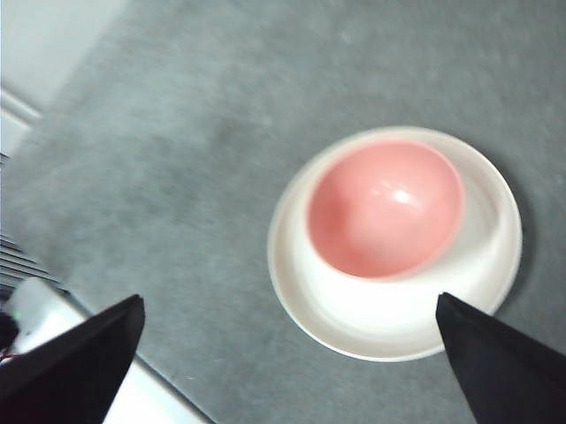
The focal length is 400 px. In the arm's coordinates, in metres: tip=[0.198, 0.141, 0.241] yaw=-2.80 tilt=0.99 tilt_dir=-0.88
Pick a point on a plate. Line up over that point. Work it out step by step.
Plate: at (372, 320)
Going straight down, the gripper lands at: (430, 389)
Offset right in the picture ~ -0.034 m
Offset up in the picture ~ 0.051 m
Picture right, in the arm's axes = (cos(yaw), sin(yaw)) = (cos(-2.80), sin(-2.80)) = (-0.942, -0.335)
Picture up, in the arm's axes = (-sin(yaw), cos(yaw)) = (0.335, -0.942)
Move = offset right * picture right + offset up * picture up = -0.034 * (-0.942, -0.335) + 0.051 * (0.335, -0.942) = (0.049, -0.037) m
New position = tip + move = (0.198, 0.141) + (0.049, -0.037) = (0.247, 0.104) m
Length of the move = sqrt(0.049**2 + (-0.037)**2) = 0.061 m
Lined up before moving (within 0.02 m)? 0.061 >= 0.02, so no
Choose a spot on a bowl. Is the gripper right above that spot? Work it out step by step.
Bowl: at (386, 207)
Going straight down, the gripper lands at: (430, 389)
Offset right in the picture ~ -0.010 m
Offset up in the picture ~ 0.150 m
Picture right, in the arm's axes = (cos(yaw), sin(yaw)) = (cos(-2.80), sin(-2.80)) = (-0.942, -0.335)
Picture up, in the arm's axes = (-sin(yaw), cos(yaw)) = (0.335, -0.942)
Move = offset right * picture right + offset up * picture up = -0.010 * (-0.942, -0.335) + 0.150 * (0.335, -0.942) = (0.060, -0.138) m
New position = tip + move = (0.198, 0.141) + (0.060, -0.138) = (0.258, 0.003) m
Length of the move = sqrt(0.060**2 + (-0.138)**2) = 0.150 m
Lined up (within 0.02 m)? 0.150 >= 0.02, so no
